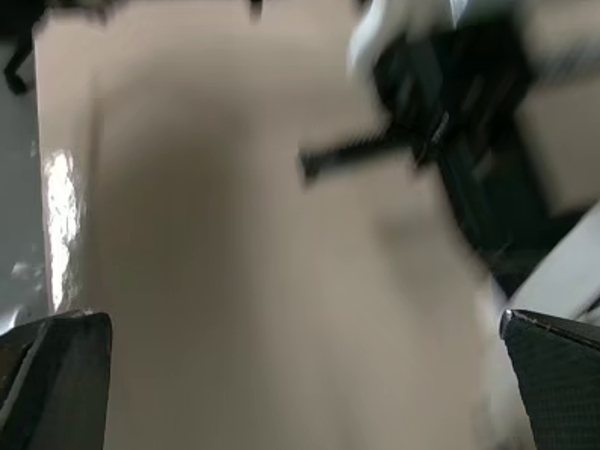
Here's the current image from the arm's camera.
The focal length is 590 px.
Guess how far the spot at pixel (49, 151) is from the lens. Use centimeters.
33.1
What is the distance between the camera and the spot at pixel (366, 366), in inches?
8.4
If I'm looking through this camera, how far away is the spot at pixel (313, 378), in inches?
8.5
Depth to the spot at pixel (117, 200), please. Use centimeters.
29.7
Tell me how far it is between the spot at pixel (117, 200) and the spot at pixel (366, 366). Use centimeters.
15.8
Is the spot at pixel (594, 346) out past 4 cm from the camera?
Yes
